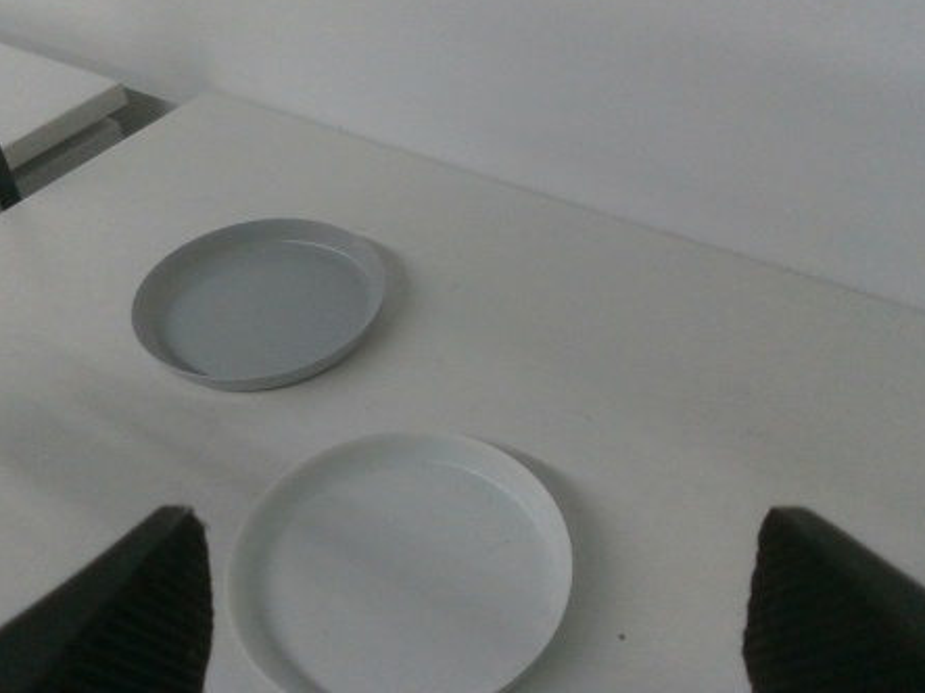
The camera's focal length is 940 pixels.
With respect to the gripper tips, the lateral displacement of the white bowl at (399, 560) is 0.024 m to the left.
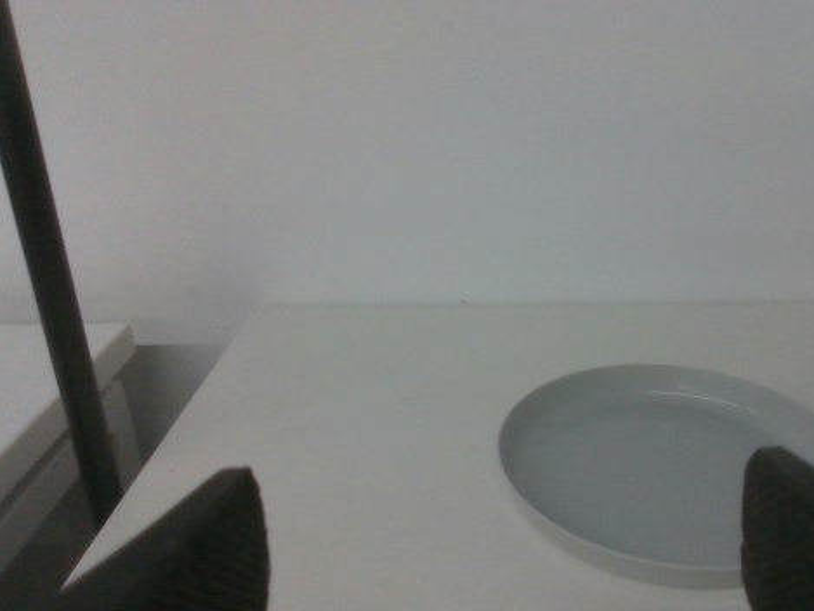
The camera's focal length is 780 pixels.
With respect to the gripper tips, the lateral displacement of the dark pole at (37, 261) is 0.225 m to the left.
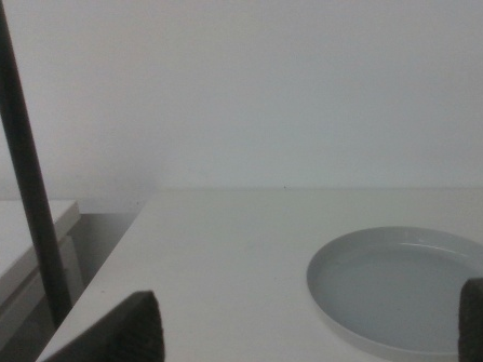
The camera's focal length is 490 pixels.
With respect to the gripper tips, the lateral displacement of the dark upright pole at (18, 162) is 0.226 m to the left.
